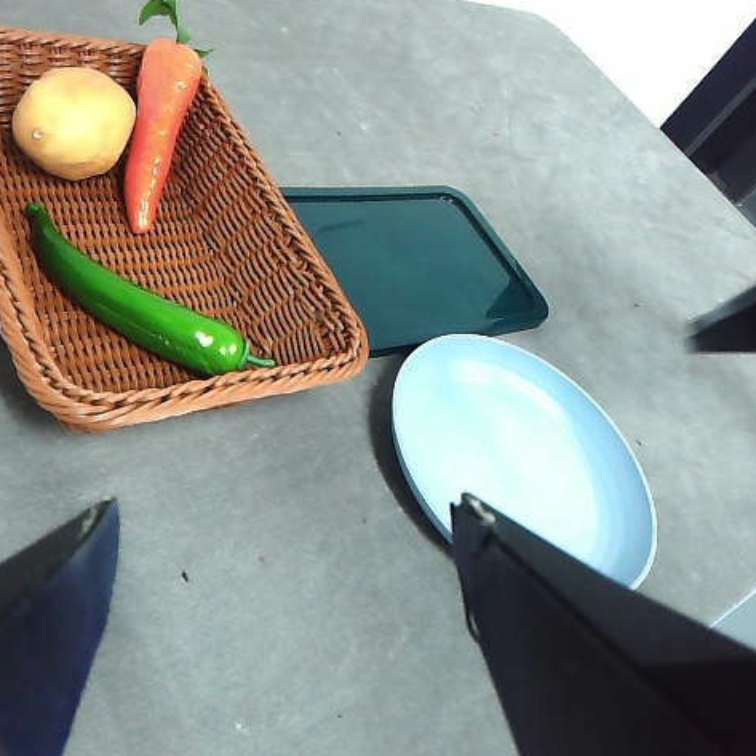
Comparing the yellowish potato and the pepper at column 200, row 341, the object at the greater distance from the gripper's fingertips is the yellowish potato.
Of the carrot and the basket at column 229, row 251, the object located farther from the end-effector's fingertips is the carrot.
